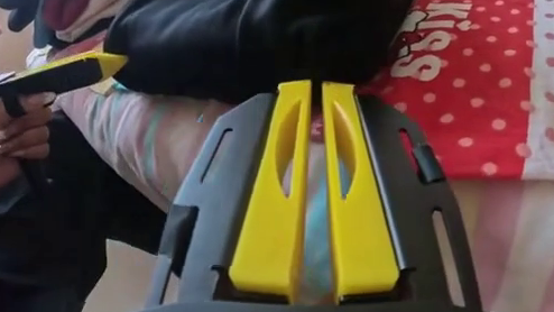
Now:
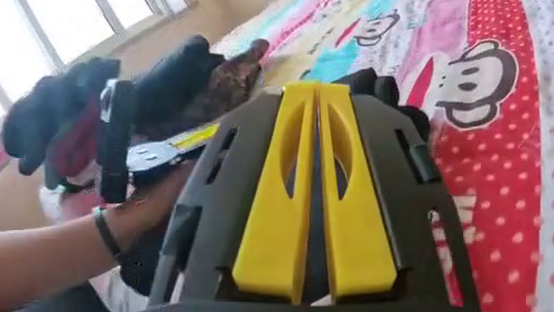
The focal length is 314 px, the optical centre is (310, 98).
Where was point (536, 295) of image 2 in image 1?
[532, 73]
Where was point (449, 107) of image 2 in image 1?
out of view
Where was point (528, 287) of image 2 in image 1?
[524, 66]
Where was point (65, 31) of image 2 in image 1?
out of view
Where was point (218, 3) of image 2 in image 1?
out of view
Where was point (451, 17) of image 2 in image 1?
out of view
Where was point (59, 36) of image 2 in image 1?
out of view
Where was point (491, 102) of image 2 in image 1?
out of view
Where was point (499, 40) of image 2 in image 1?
out of view
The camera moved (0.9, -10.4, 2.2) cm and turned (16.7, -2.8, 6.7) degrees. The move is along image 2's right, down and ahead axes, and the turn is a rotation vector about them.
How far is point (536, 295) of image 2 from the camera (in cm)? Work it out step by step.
Same point in image 1: (532, 73)
Lens distortion: too large to triangulate
Depth ≈ 14.0 cm
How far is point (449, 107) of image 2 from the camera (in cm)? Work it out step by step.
Same point in image 1: out of view, so can't triangulate
Depth ≈ 35.8 cm
